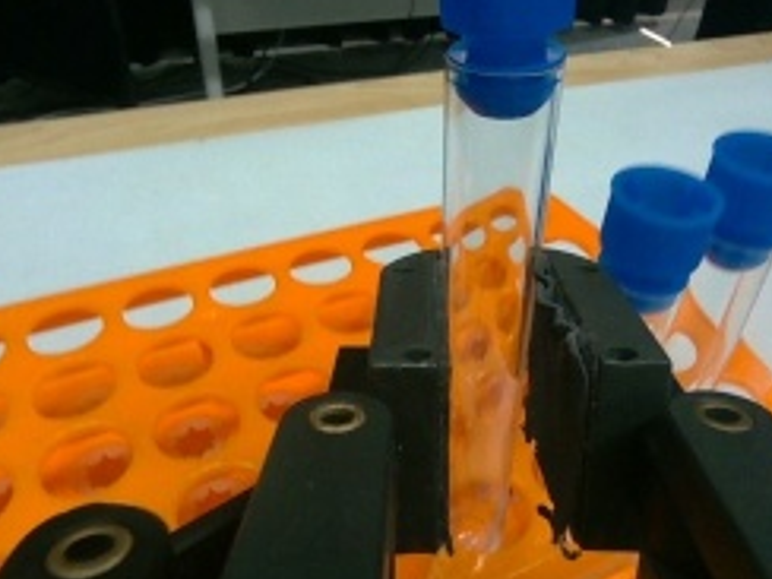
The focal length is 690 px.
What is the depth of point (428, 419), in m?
0.080
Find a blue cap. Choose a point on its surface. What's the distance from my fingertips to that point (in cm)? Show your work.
Where the fingertips would meet: pixel (483, 334), depth ≈ 11.4 cm
Blue cap: pixel (662, 210), depth ≈ 10.2 cm
Forward = object depth - fingertip depth = 10.2 - 11.4 = -1.2 cm
Right of the fingertips ≈ 2.6 cm
Down from the fingertips ≈ -1.9 cm
Straight-line distance = √(forward² + right² + down²) = √((-1.2)² + 2.6² + (-1.9)²) = 3.4 cm
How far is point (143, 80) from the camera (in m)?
1.952
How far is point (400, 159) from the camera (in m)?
0.350
